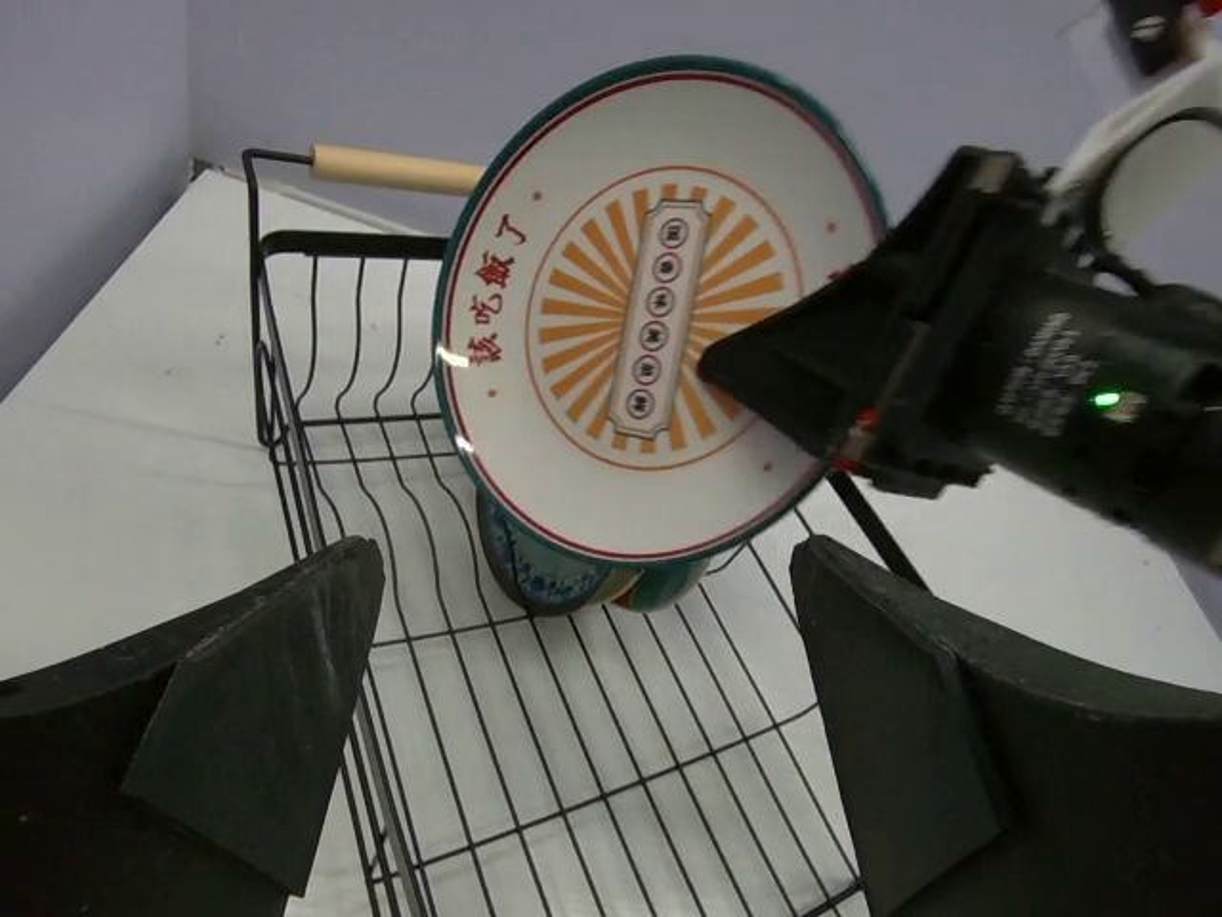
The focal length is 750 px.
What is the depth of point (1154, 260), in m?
0.74
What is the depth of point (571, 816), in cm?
40.2
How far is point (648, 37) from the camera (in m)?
0.60
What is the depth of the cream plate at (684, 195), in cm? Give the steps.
Actual size ≈ 19.5 cm
Edges: (582, 555), (713, 58)
Size in the image = sqrt((713 - 582)^2 + (555 - 58)^2) = 514 px
Distance from the camera = focal length * actual size / size in the image = 750 * 19.5 / 514 = 28.5 cm
